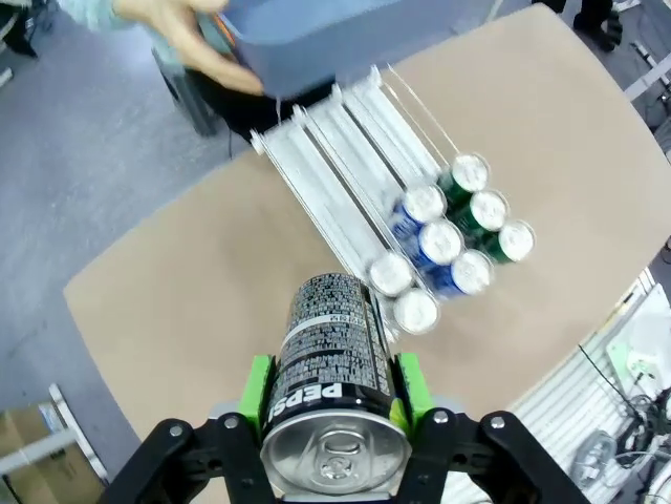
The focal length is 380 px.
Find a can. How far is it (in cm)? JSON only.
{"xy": [333, 441], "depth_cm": 10.0}
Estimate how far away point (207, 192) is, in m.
0.58
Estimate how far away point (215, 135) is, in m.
1.53
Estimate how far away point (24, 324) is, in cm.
136.3
